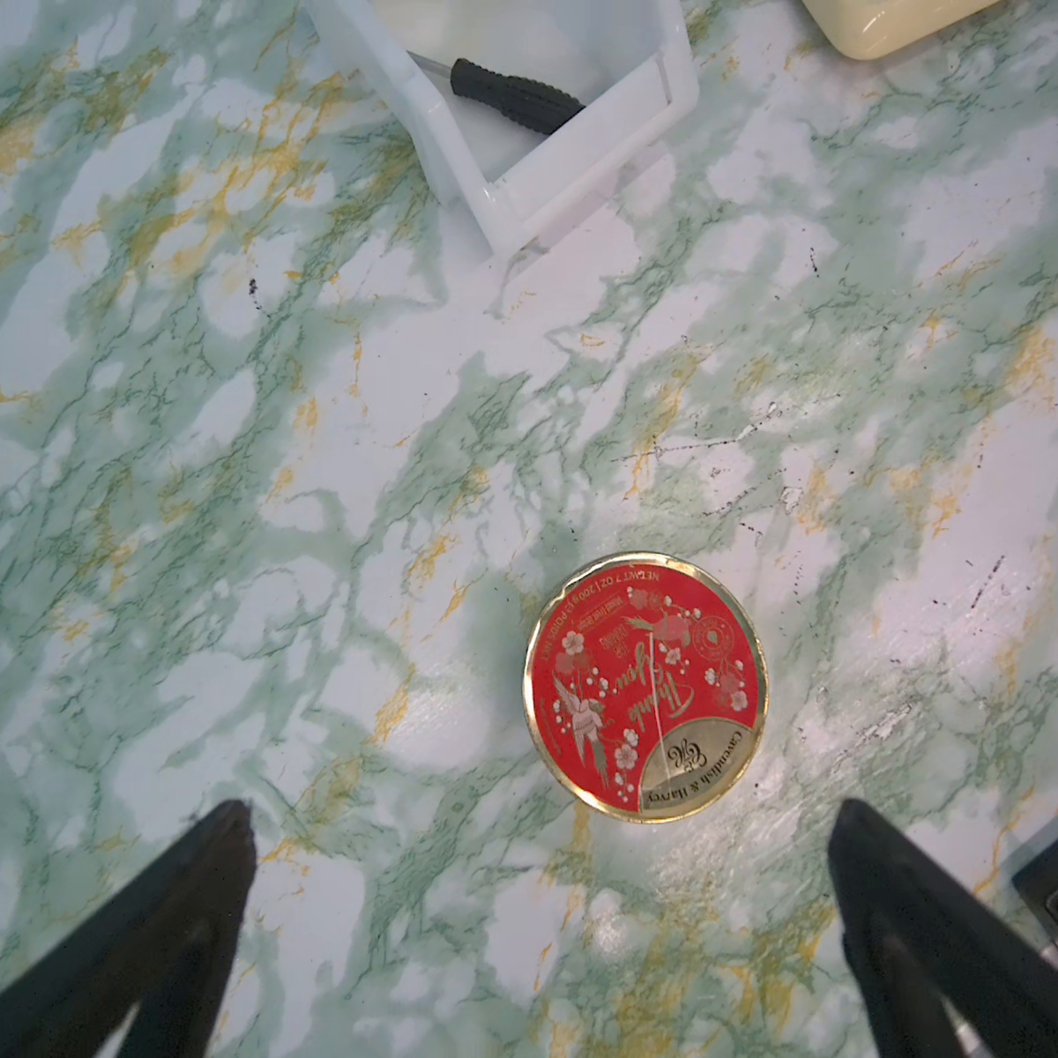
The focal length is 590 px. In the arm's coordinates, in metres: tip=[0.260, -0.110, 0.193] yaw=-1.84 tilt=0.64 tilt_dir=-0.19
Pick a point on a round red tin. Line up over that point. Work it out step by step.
Round red tin: pixel (644, 670)
Going straight down, the gripper lands at: (547, 694)
Gap right in the image ≈ 0.039 m
Gap up in the image ≈ 0.009 m
Image right, in the arm's axes = (cos(yaw), sin(yaw)) = (cos(-1.84), sin(-1.84)) = (-0.266, -0.964)
Image up, in the arm's axes = (-sin(yaw), cos(yaw)) = (0.964, -0.266)
Move = gap right × image right + gap up × image up = 0.039 × (-0.266, -0.964) + 0.009 × (0.964, -0.266) = (-0.002, -0.040) m
New position = tip + move = (0.260, -0.110) + (-0.002, -0.040) = (0.258, -0.150) m
Length of the move = √((-0.002)² + (-0.040)²) = 0.040 m
Lined up before the move (within 0.02 m)? 0.040 ≥ 0.02, so no
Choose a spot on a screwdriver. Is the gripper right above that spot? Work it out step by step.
Screwdriver: pixel (520, 97)
Going straight down, the gripper lands at: (547, 694)
Gap right in the image ≈ -0.011 m
Gap up in the image ≈ 0.267 m
Image right, in the arm's axes = (cos(yaw), sin(yaw)) = (cos(-1.84), sin(-1.84)) = (-0.266, -0.964)
Image up, in the arm's axes = (-sin(yaw), cos(yaw)) = (0.964, -0.266)
Move = gap right × image right + gap up × image up = -0.011 × (-0.266, -0.964) + 0.267 × (0.964, -0.266) = (0.260, -0.060) m
New position = tip + move = (0.260, -0.110) + (0.260, -0.060) = (0.520, -0.170) m
Length of the move = √(0.260² + (-0.060)²) = 0.267 m
Lined up (within 0.02 m)? 0.267 ≥ 0.02, so no
